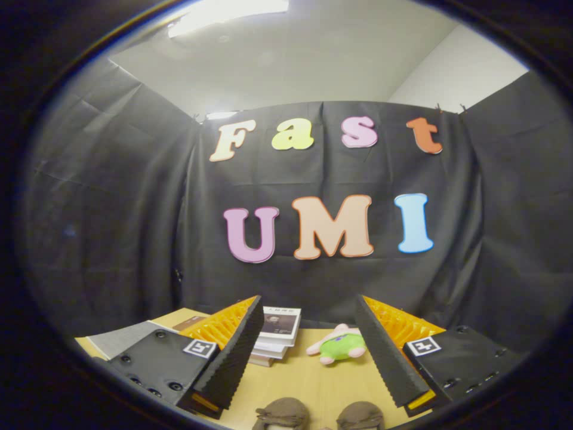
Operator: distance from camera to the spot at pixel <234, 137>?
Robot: The spot at pixel <234, 137> has a depth from the camera of 114.7 centimetres.
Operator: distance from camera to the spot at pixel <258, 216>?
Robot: The spot at pixel <258, 216> has a depth from the camera of 98.4 centimetres.
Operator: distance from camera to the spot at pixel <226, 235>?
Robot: The spot at pixel <226, 235> has a depth from the camera of 102.5 centimetres.
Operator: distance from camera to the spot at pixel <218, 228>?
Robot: The spot at pixel <218, 228> has a depth from the camera of 103.8 centimetres.
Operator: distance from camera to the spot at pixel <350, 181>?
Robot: The spot at pixel <350, 181> has a depth from the camera of 88.9 centimetres.
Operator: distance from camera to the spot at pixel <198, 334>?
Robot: The spot at pixel <198, 334> has a depth from the camera of 8.0 centimetres.
